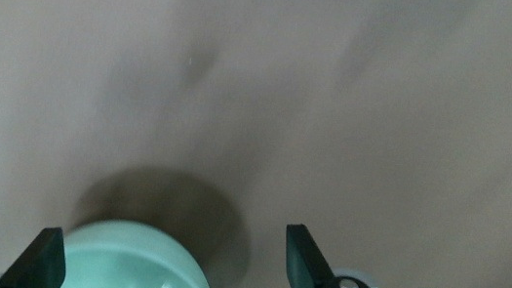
TCP delta to the green bowl located at (132, 282): Left: 1.3 in; down: 2.8 in; forward: 2.9 in.
